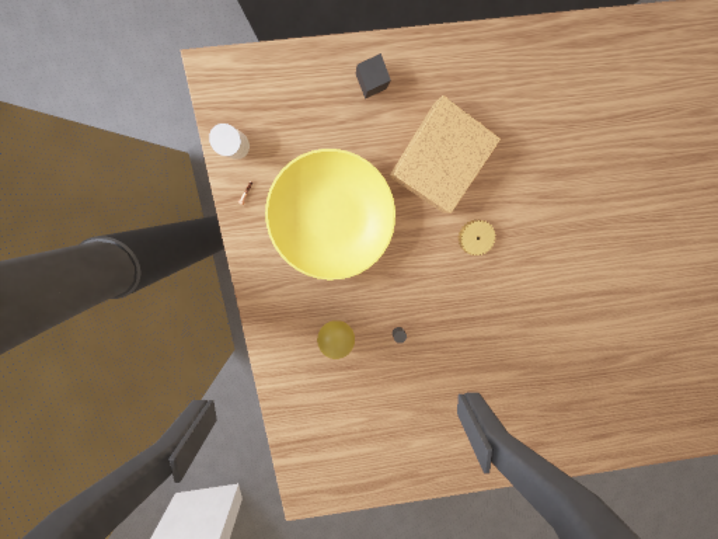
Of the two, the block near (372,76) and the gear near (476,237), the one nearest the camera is the block.
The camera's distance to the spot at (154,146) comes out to 91.1cm.
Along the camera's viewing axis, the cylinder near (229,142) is 37.6cm out.
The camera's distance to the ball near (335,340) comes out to 43.2cm.
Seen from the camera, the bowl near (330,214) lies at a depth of 44.0cm.
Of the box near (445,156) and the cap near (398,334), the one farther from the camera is the cap.
